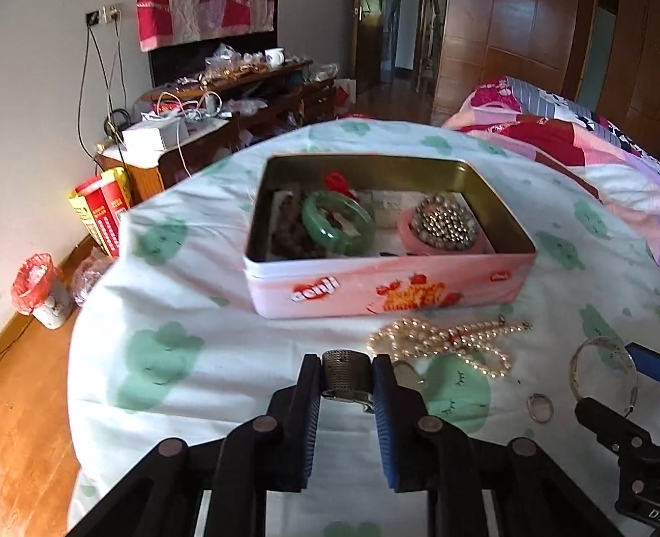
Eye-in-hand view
The distance from the camera to the wristwatch seen at (346, 376) comes out to 0.11 metres.
From where the picture was taken, the spot at pixel (432, 355) is about 0.18 metres away.
A string stretched from the cluttered desk seen at (219, 101) to the pink tin seen at (391, 288) would measure 1.13 metres.
The distance from the camera to the pink tin seen at (391, 288) is 0.19 metres.
The direct distance between the spot at pixel (441, 93) and the wristwatch seen at (346, 376) works out to 3.20 metres.
